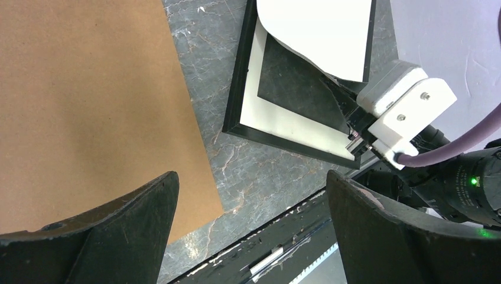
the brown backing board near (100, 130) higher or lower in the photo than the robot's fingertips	Higher.
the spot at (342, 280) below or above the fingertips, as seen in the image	Below.
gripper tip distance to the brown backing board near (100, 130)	20.9 cm.
